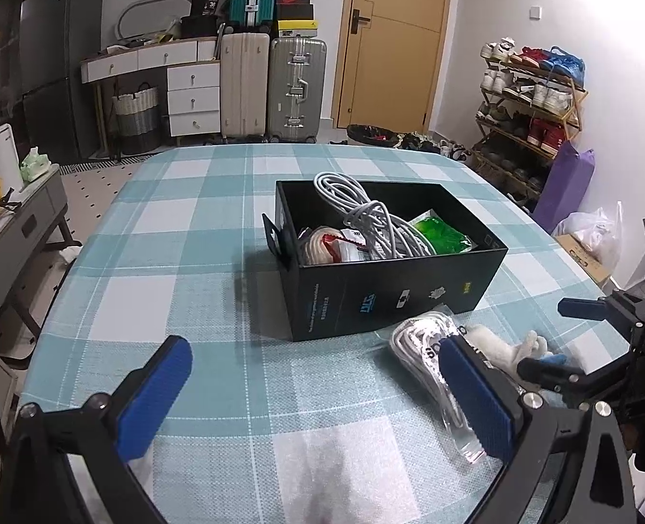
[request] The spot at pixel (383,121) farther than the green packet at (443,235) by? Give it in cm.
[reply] Around 207.1 cm
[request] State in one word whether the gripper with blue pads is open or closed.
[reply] Open
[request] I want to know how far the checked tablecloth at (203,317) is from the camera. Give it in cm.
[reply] Around 21.8 cm
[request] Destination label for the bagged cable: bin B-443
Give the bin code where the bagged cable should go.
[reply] Bin B-443
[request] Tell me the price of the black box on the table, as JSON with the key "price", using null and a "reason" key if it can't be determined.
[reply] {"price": null, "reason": "The price can't be told from the photo."}
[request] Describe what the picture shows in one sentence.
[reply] Black grippers with blue pads reach over a checked tablecloth holding a black box of cables and packets, with suitcases, a door and a shoe rack in the background.
